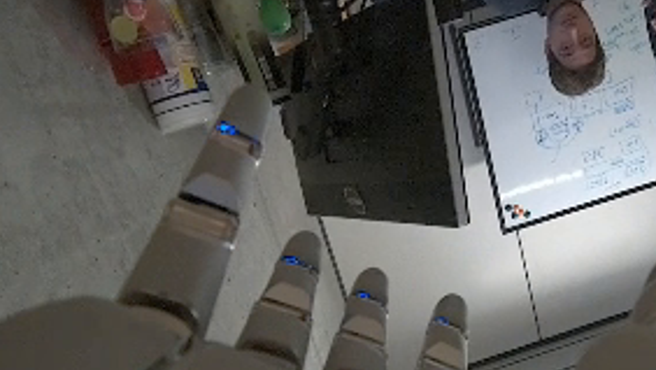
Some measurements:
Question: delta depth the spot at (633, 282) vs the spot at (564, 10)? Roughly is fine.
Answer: 0.8 meters.

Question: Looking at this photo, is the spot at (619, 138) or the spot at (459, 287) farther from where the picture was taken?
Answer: The spot at (459, 287).

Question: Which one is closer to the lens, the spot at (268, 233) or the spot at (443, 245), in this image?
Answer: The spot at (268, 233).

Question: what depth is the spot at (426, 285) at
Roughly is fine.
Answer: 2.4 meters.

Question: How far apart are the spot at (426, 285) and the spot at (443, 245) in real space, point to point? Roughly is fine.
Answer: 0.2 meters.

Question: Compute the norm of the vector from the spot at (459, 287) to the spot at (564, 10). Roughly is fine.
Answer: 1.3 meters.

